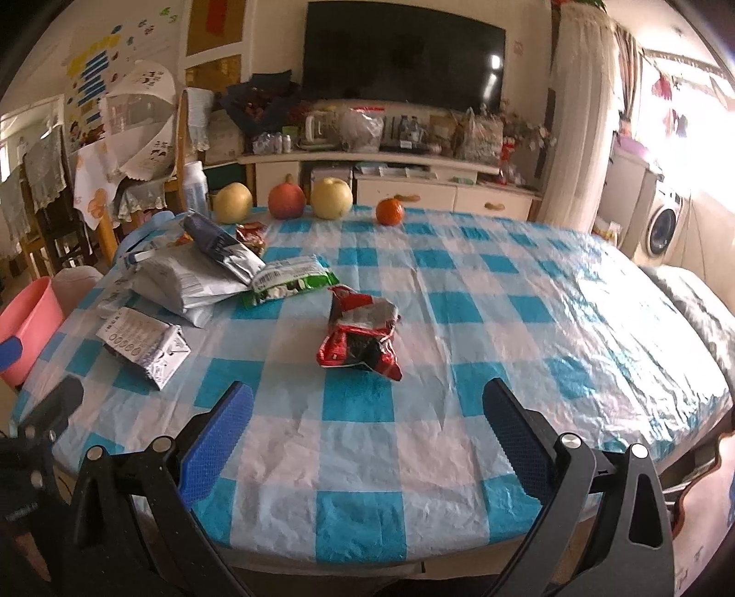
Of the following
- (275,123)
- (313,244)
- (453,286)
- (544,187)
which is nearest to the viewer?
(453,286)

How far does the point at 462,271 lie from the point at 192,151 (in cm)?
154.5

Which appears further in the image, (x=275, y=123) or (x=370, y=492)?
(x=275, y=123)

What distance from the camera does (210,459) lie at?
0.225ft

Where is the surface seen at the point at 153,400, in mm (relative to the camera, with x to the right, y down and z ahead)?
(-192, 86, 186)

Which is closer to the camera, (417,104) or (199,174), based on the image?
(199,174)

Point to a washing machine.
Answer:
[662, 225]

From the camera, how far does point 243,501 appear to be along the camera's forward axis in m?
0.138

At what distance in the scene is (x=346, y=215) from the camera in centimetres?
53.0

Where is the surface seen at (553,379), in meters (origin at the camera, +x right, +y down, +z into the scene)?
(0.183, 0.075, 0.233)

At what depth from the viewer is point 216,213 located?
473mm

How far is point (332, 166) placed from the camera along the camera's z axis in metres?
1.381

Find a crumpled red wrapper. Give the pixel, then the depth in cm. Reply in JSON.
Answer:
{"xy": [361, 333], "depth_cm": 22.4}

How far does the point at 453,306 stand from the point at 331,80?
1.599 meters

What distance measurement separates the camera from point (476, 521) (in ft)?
0.442

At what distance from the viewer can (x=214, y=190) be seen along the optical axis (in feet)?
4.618

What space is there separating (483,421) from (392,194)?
1408 millimetres

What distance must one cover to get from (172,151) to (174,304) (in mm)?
1364

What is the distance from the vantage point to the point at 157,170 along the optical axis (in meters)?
1.052
